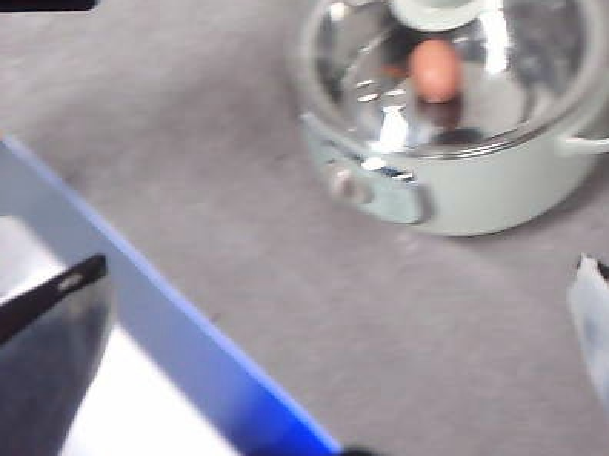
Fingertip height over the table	39 centimeters
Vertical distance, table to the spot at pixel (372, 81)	5 centimeters
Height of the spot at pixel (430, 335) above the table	0 centimeters
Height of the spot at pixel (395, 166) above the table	12 centimeters
